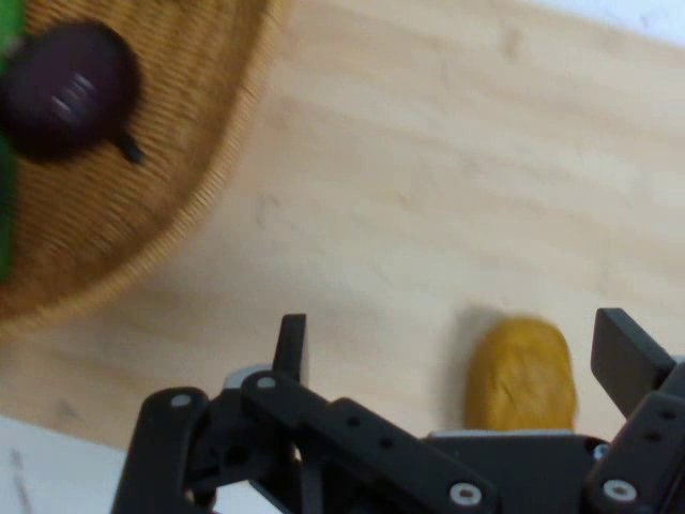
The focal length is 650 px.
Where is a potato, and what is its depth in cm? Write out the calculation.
Location: (521, 376)
Edges: (464, 373), (573, 372)
Size in the image = √((573 − 464)² + (373 − 372)²) = 109 px
True size ≈ 6.0 cm
Distance = focal length × true size ÷ size in the image = 650 × 6.0 ÷ 109 = 35.8 cm
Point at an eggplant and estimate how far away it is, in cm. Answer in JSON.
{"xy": [69, 92], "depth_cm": 33.4}
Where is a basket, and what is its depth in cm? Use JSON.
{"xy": [160, 203], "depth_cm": 39.2}
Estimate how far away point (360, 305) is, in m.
0.387
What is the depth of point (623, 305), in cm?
39.7
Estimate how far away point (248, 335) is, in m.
0.379
